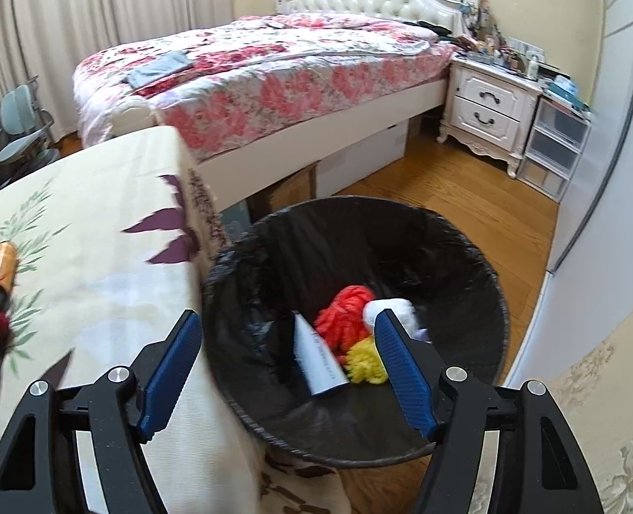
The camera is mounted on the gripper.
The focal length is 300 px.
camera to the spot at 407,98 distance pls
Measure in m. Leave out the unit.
1.181
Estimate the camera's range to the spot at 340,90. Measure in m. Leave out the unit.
0.861
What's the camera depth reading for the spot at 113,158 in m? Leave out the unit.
0.279
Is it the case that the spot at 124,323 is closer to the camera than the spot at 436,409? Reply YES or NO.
NO
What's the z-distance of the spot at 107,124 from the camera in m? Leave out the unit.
0.490
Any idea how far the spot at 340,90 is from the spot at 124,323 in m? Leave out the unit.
0.940
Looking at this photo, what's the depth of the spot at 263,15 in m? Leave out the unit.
2.301
